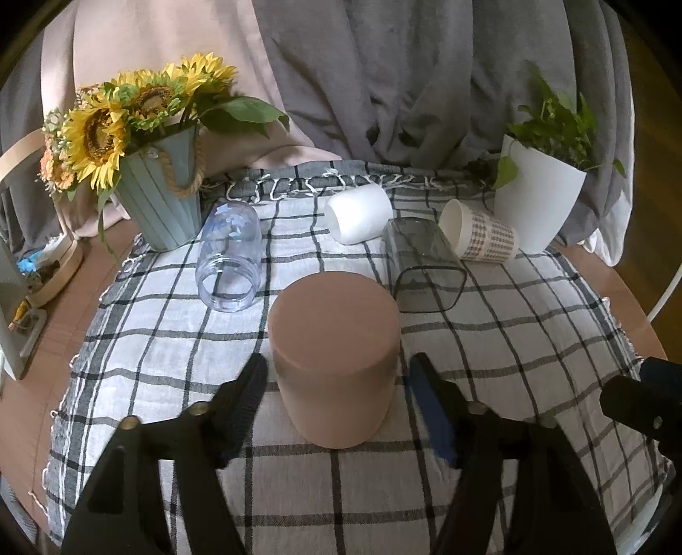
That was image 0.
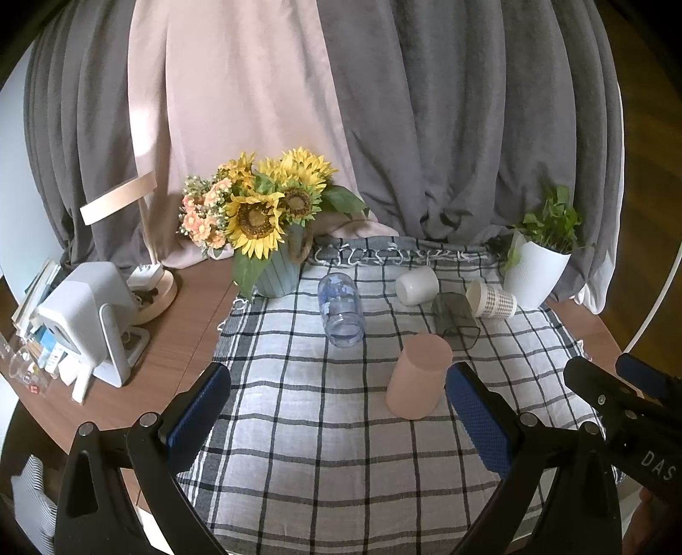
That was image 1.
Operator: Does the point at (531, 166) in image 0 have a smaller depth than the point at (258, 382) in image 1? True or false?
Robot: True.
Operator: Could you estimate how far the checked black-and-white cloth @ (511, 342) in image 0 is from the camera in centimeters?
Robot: 21.5 centimeters.
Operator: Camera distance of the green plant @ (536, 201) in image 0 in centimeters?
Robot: 26.4 centimeters.
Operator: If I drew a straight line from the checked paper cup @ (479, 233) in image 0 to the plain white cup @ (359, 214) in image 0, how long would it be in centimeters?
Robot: 13.7 centimeters.
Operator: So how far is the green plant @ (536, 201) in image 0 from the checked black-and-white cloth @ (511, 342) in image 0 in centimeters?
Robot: 20.3 centimeters.
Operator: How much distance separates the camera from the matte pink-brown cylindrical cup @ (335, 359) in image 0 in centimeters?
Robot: 9.5 centimeters.
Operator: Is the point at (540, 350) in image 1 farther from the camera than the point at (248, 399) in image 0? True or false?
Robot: True.
